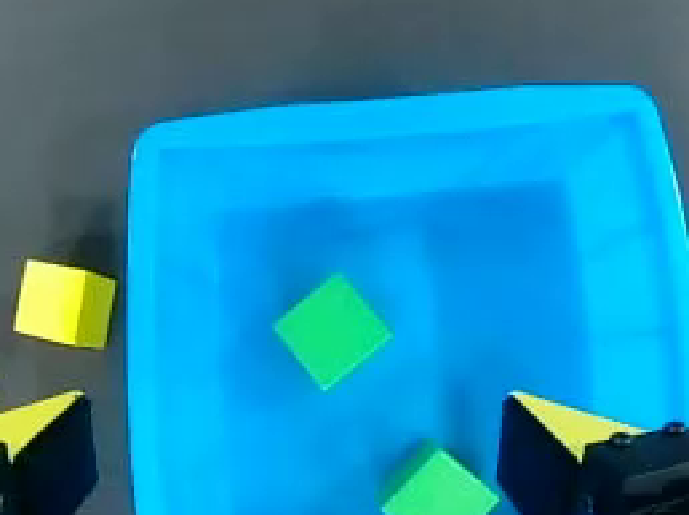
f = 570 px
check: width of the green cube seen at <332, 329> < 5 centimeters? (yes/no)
Yes.
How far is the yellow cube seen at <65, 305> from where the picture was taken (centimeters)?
20.1 centimeters.
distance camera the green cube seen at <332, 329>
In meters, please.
It's about 0.183 meters away.
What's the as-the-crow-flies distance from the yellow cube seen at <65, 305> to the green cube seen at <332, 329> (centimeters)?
Around 10.4 centimeters.
